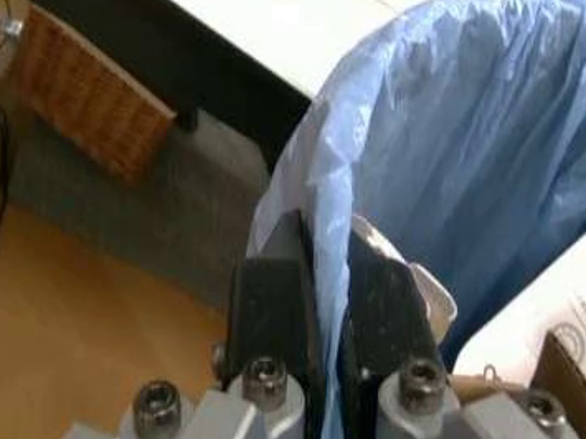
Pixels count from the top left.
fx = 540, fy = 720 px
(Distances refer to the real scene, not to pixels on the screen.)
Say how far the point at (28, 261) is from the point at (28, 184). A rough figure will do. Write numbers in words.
twelve centimetres
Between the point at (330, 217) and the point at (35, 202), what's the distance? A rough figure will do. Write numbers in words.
one hundred seven centimetres
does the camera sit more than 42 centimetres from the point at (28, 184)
yes
